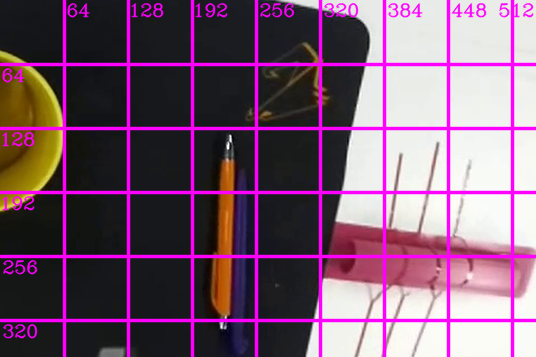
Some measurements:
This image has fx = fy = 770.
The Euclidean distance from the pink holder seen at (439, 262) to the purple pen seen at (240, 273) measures 6.1 in.
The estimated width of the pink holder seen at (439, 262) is 1.7 in.
